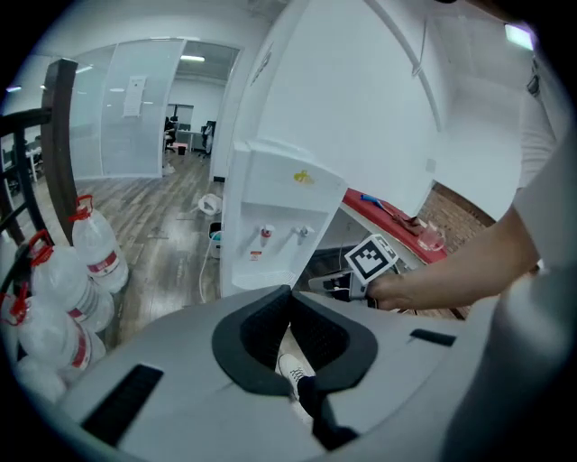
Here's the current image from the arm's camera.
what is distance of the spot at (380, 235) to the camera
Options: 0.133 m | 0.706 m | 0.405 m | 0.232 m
0.232 m
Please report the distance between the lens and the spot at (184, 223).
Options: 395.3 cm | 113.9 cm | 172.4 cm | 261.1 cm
113.9 cm
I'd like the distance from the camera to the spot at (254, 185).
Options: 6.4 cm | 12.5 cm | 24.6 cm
24.6 cm
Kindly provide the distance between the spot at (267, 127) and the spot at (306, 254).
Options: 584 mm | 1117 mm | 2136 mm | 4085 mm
584 mm
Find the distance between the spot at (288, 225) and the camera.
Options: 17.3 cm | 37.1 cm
37.1 cm
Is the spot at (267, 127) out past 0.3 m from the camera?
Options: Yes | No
Yes
